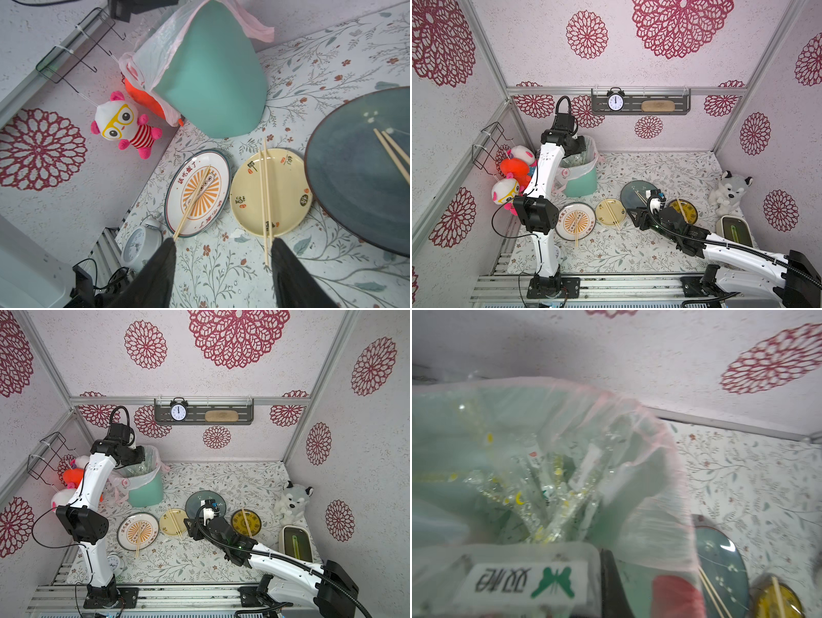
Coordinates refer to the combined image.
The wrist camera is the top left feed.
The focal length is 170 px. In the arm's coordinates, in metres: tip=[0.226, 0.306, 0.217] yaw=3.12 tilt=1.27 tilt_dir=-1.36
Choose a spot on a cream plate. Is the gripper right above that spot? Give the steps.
Cream plate: at (284, 191)
Spot straight below the gripper: (319, 286)
Gap right in the picture ~ -0.012 m
Gap up in the picture ~ 0.126 m
Picture right, in the arm's axes = (cos(yaw), sin(yaw)) = (cos(3.12), sin(3.12)) = (-1.000, 0.022)
Picture up, in the arm's axes = (-sin(yaw), cos(yaw)) = (-0.022, -1.000)
Move = gap right * picture right + gap up * picture up = -0.012 * (-1.000, 0.022) + 0.126 * (-0.022, -1.000) = (0.009, -0.126) m
Goal = tip + move = (0.226, 0.306) + (0.009, -0.126) = (0.235, 0.180) m
Distance to move = sqrt(0.009**2 + (-0.126)**2) = 0.126 m
Lined up (within 0.02 m)? 0.126 >= 0.02, so no
